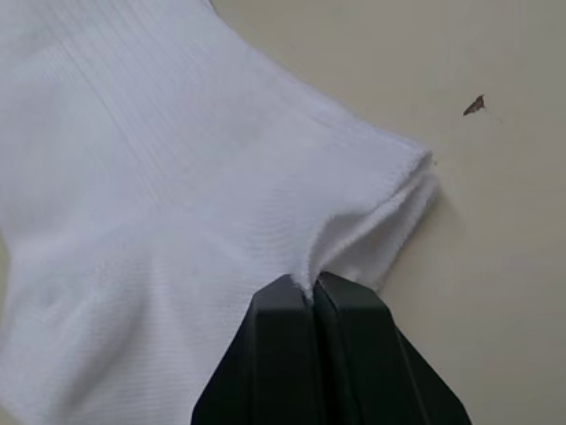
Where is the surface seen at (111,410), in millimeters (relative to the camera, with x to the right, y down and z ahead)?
(-35, 40, 105)

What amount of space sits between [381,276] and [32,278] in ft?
0.270

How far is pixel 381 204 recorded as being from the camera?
11.2cm

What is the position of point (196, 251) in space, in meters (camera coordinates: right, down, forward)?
(-0.019, 0.009, 0.115)

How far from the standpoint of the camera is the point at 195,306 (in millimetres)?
108

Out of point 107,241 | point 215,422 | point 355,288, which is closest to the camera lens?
point 215,422

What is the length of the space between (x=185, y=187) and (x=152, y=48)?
49mm

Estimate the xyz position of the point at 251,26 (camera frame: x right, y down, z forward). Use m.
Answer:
(-0.010, -0.055, 0.162)

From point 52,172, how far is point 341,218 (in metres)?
0.082

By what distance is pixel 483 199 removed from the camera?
123 mm

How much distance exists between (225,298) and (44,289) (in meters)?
0.046

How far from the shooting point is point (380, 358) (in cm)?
6.8

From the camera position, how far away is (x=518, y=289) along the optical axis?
0.114m

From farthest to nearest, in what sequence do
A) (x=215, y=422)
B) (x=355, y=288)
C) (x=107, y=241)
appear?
1. (x=107, y=241)
2. (x=355, y=288)
3. (x=215, y=422)

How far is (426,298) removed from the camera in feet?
0.376

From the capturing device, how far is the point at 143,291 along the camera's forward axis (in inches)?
4.44

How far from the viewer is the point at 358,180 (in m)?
0.116

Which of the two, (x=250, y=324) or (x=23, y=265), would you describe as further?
(x=23, y=265)

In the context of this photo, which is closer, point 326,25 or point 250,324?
point 250,324

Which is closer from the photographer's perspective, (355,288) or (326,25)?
(355,288)

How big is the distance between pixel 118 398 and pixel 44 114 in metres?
0.086

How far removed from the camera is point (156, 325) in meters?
0.109

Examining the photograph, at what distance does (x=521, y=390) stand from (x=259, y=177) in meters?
0.071
